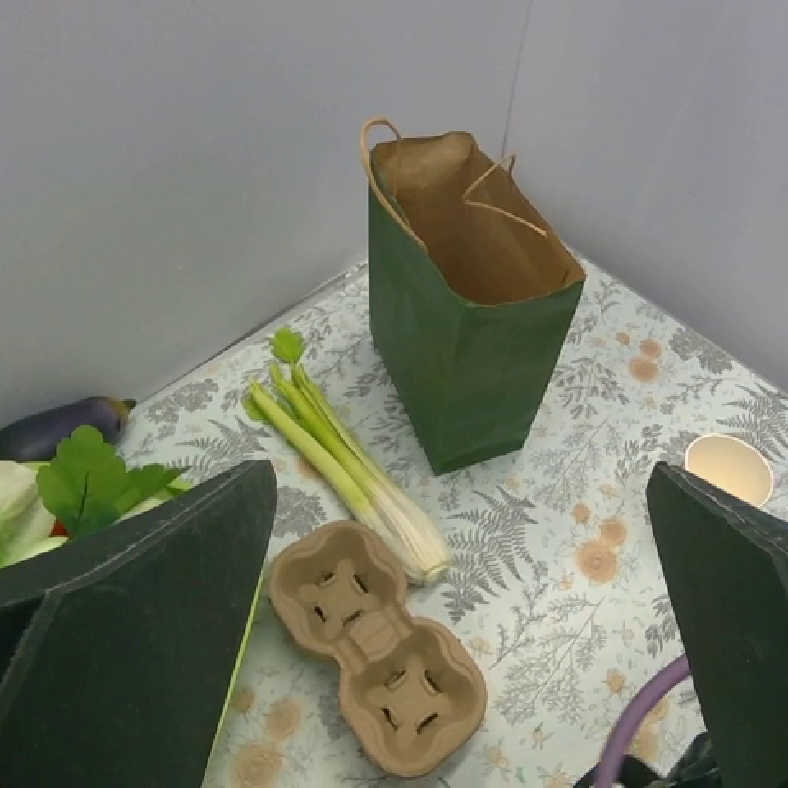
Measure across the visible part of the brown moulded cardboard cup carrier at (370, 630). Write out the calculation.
Physical size ≈ 21.0 cm
Endpoints: (309, 535), (449, 752)
Apparent size = √((449 - 309)² + (752 - 535)²) = 258 px
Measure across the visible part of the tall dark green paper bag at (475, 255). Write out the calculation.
Physical size ≈ 33.1 cm
Endpoints: (469, 135), (486, 458)
Apparent size = √((486 - 469)² + (458 - 135)²) = 323 px
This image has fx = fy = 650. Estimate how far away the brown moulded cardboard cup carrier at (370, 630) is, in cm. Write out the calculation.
Depth = focal length · physical size / apparent size = 650 · 21.0 / 258 = 52.9 cm
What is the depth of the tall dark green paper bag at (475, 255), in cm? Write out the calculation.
Depth = focal length · physical size / apparent size = 650 · 33.1 / 323 = 66.6 cm
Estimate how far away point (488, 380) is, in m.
0.583
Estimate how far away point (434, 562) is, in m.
0.604
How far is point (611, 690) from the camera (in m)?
0.596
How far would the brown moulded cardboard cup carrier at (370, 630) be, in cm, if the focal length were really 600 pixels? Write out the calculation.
Depth = focal length · physical size / apparent size = 600 · 21.0 / 258 = 48.8 cm
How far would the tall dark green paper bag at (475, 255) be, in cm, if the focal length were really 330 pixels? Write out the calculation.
Depth = focal length · physical size / apparent size = 330 · 33.1 / 323 = 33.8 cm
